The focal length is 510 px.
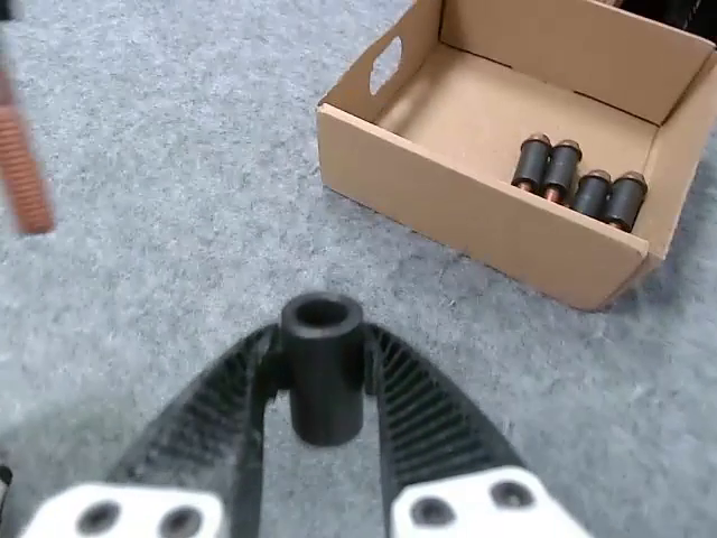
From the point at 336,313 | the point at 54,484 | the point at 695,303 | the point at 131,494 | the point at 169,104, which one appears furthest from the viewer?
the point at 169,104

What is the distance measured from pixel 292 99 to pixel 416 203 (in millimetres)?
145

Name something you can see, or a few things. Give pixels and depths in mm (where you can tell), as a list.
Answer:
- copper-coloured threaded bolt (21, 168)
- short black cylindrical sleeve (323, 376): 121 mm

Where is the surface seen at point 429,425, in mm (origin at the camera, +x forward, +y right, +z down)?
(97, 15, 31)

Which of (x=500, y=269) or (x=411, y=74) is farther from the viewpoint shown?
(x=411, y=74)

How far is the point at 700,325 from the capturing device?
284 millimetres

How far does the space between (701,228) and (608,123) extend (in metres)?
0.09

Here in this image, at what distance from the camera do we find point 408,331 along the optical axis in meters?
0.28

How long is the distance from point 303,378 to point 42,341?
0.22m

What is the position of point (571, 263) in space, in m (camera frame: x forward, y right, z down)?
(0.257, 0.111, 0.001)

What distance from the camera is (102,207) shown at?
1.059 ft

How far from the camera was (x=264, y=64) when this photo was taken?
39.7 cm

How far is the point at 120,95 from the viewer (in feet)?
1.24

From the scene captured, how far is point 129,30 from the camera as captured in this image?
42.0 centimetres

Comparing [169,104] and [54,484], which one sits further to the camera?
[169,104]

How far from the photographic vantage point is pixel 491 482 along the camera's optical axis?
81 mm

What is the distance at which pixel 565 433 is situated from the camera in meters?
0.25

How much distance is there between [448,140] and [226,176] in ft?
0.50
